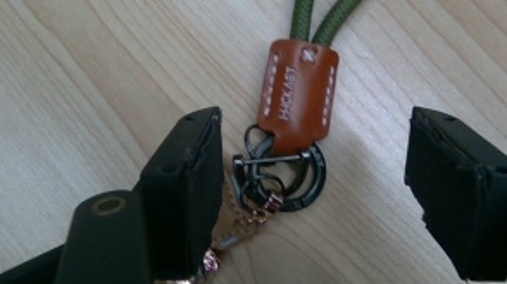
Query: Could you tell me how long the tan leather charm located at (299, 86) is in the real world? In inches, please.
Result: 1.5
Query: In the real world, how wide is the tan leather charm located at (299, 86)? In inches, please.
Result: 1.0
